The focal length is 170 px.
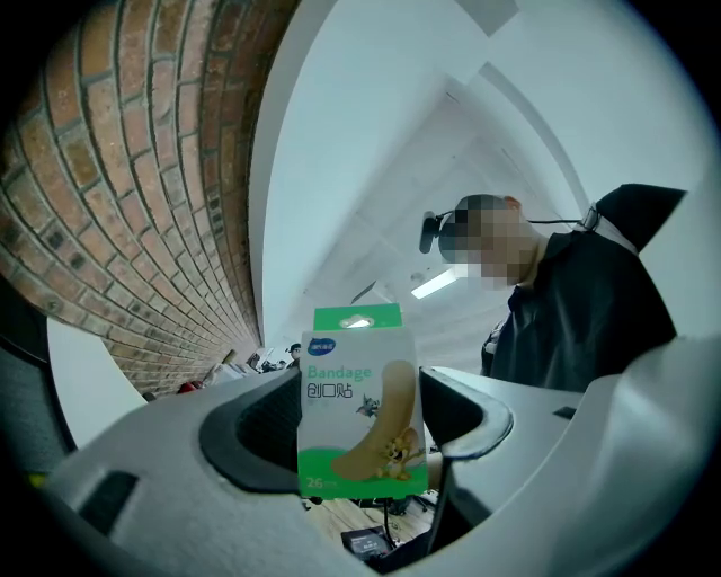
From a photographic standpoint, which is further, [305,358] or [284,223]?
[284,223]

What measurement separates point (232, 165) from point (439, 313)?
10.188ft

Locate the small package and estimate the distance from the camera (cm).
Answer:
[358, 397], 9.9 cm

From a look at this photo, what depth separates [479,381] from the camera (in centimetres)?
7.2

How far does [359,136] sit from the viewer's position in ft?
2.207

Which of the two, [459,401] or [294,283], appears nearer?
[459,401]

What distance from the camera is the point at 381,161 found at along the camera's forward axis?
1347 mm

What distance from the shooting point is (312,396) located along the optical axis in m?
0.100

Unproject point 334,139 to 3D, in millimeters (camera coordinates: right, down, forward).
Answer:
(-95, -552, 526)

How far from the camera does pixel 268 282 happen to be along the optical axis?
108.8cm

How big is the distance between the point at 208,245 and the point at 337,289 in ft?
10.100

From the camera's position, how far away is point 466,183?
4.781 feet

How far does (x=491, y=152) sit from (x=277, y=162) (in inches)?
76.75

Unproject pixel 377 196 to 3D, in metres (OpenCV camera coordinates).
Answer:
(0.233, -1.093, 1.967)

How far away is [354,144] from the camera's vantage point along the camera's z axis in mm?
700

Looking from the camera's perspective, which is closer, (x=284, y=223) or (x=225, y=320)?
(x=284, y=223)

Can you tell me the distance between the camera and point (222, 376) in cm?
133.2

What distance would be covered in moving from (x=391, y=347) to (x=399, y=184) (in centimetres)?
209.1
